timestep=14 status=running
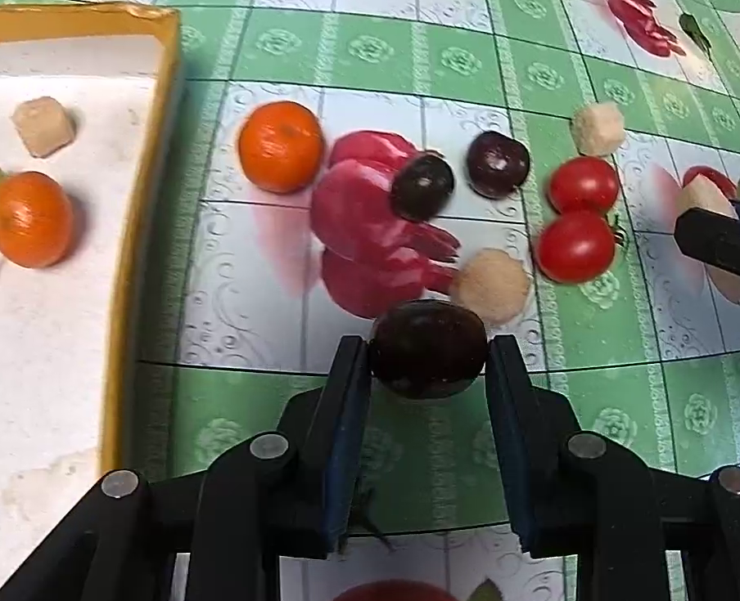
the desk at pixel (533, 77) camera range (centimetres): 25.1
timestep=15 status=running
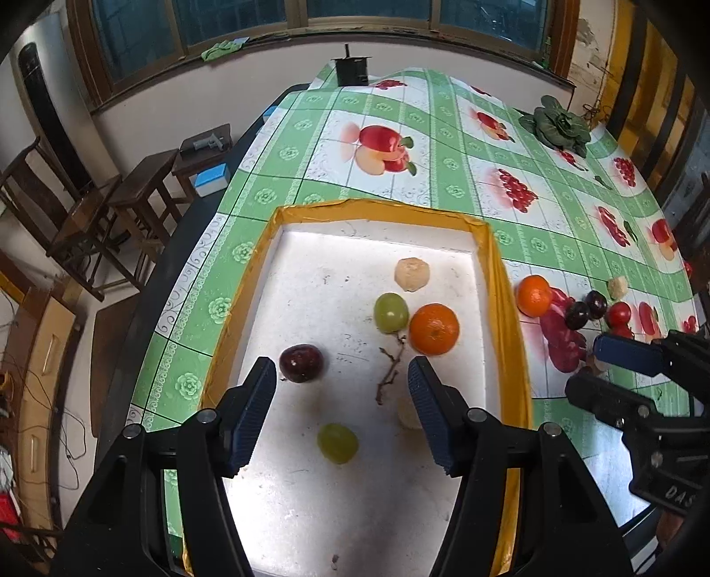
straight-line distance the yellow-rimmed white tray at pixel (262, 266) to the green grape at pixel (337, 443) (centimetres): 14.1
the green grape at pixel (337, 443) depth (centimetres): 14.4
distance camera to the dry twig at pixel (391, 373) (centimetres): 18.4
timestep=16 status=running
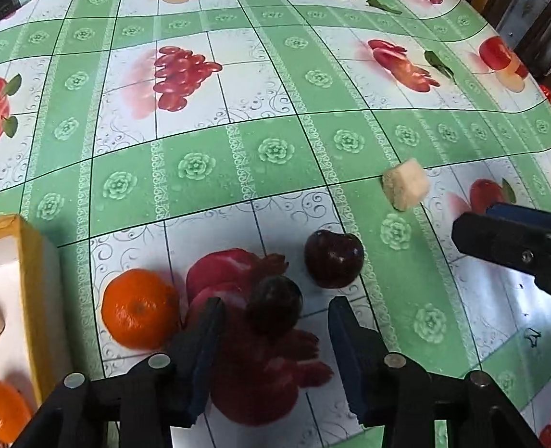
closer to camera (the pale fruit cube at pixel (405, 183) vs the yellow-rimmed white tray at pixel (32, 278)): yellow-rimmed white tray
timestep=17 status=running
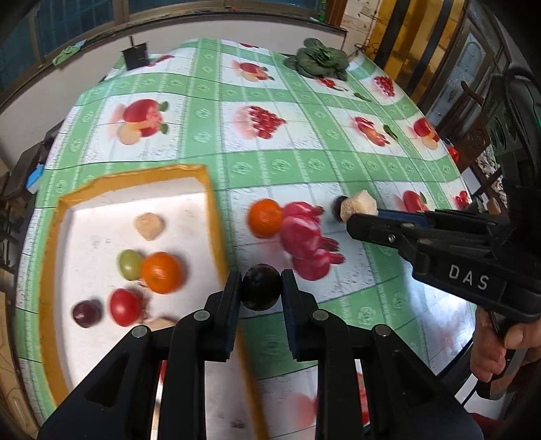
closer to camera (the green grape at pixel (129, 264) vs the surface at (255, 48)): green grape at pixel (129, 264)
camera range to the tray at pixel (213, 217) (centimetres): 16.8
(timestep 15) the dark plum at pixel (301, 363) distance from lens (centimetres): 16.4
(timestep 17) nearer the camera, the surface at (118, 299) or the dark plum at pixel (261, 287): dark plum at pixel (261, 287)
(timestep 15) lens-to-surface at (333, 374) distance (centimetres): 18.4
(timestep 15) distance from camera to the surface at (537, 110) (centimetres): 38.1
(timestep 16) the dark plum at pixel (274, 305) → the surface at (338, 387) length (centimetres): 5.5
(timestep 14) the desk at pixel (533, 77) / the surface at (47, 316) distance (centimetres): 26.8
